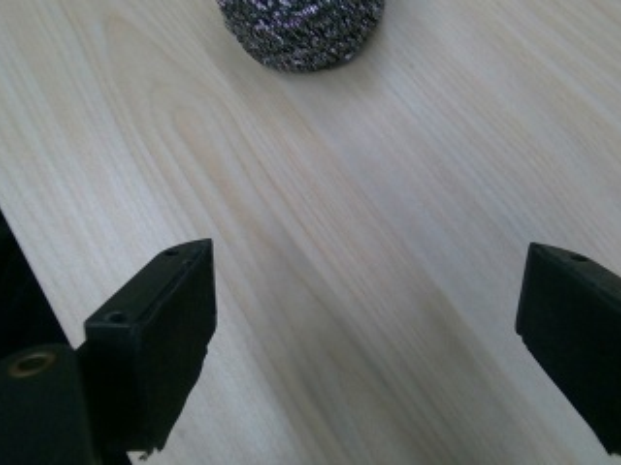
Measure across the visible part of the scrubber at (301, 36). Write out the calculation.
True size ≈ 4.5 cm
Opposite edges: (235, 36), (369, 36)
Size in the image = 369 - 235 = 134 px
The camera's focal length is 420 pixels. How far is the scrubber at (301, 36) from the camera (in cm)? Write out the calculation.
Distance from the camera = focal length * true size / size in the image = 420 * 4.5 / 134 = 14.1 cm
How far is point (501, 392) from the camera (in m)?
0.124
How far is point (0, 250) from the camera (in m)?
0.238
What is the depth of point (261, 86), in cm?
15.3
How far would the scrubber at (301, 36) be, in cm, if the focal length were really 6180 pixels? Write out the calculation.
Distance from the camera = focal length * true size / size in the image = 6180 * 4.5 / 134 = 207.5 cm
